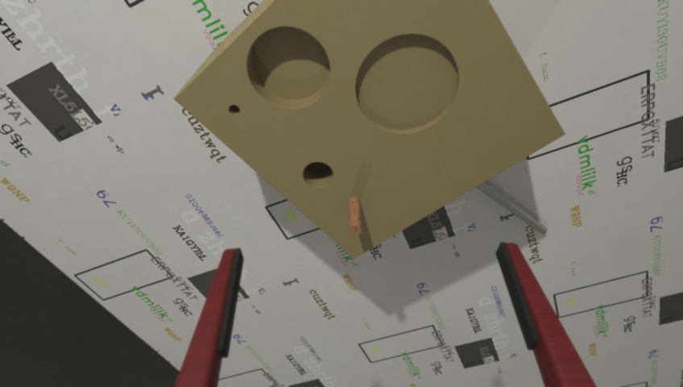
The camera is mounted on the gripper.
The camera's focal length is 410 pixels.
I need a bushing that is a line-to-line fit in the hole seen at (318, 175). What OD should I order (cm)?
1.4 cm.
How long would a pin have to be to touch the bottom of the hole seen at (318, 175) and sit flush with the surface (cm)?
1.5 cm.
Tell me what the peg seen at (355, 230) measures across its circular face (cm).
0.6 cm.
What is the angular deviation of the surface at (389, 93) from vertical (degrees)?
90 deg.
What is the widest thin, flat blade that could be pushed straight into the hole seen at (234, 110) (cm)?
0.5 cm.
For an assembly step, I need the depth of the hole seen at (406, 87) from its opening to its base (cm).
0.4 cm.
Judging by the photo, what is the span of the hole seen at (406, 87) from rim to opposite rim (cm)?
4.2 cm.
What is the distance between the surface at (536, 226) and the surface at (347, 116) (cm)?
19.1 cm.
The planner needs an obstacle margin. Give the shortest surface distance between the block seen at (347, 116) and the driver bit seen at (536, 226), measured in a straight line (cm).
4.3 cm.
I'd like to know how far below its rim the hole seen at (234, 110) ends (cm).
0.8 cm.
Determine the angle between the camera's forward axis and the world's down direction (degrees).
36 deg.
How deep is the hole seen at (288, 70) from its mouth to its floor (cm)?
1.0 cm.
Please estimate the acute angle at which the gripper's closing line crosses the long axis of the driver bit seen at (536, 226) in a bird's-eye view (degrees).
37 deg.
